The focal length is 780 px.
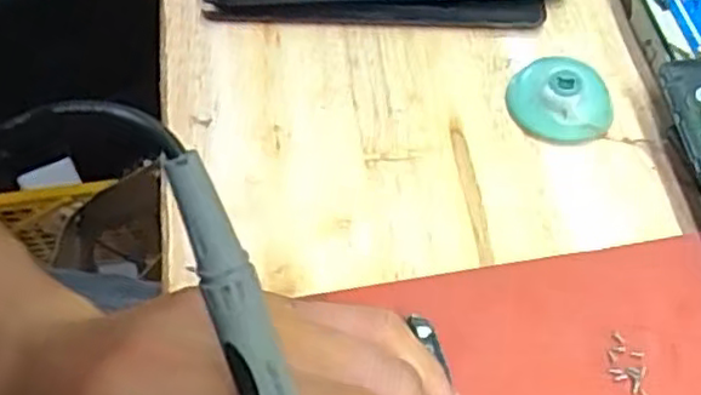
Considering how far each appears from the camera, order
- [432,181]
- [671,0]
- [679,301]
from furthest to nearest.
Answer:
[671,0] > [432,181] > [679,301]

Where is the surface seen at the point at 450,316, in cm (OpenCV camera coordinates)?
(3.3, 3.9, 24.9)

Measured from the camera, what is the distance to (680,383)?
239 mm

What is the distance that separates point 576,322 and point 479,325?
33 mm

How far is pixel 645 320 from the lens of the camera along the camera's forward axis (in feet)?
0.82

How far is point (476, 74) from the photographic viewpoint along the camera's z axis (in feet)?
1.06

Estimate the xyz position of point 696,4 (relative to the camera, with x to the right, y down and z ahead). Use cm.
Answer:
(15.8, -8.8, 33.5)

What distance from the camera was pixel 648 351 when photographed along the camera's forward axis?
0.24 metres

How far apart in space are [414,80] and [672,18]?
12.7 cm

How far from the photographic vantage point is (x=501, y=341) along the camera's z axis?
0.25 m

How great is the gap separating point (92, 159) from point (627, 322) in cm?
87.4

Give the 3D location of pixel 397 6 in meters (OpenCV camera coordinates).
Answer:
(0.022, -0.086, 0.350)

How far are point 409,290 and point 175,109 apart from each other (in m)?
0.12

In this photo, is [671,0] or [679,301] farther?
[671,0]

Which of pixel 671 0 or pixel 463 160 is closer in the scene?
pixel 463 160

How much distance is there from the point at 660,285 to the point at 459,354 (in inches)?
3.03

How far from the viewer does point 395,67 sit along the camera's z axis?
32.9 centimetres

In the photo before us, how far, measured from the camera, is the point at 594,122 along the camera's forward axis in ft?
0.99

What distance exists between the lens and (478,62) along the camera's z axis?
0.33 meters

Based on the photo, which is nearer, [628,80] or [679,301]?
[679,301]

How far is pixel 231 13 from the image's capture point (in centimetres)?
35.0

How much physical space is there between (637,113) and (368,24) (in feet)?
0.40

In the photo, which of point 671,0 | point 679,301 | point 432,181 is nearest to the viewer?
point 679,301
